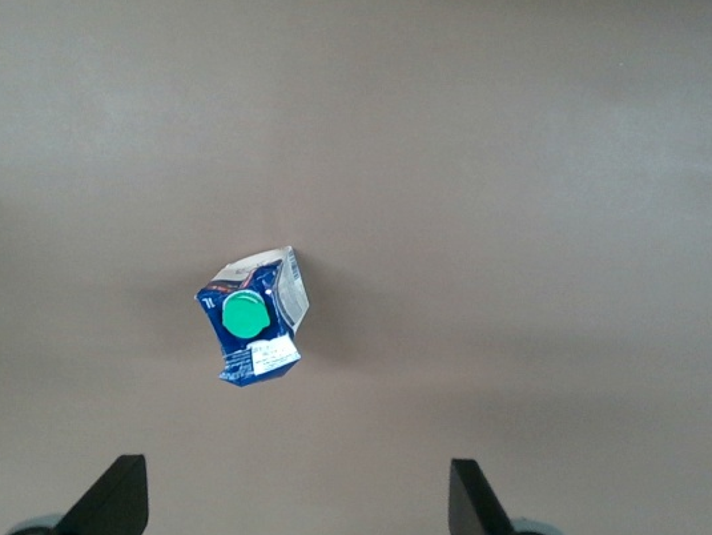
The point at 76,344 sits 0.561 metres from the camera.
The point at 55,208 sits 0.541 metres from the camera.
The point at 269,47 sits 0.530 metres from the camera.
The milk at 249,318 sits 0.369 metres from the camera.
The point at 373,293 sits 0.570 metres from the camera.
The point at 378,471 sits 0.599 metres from the camera.
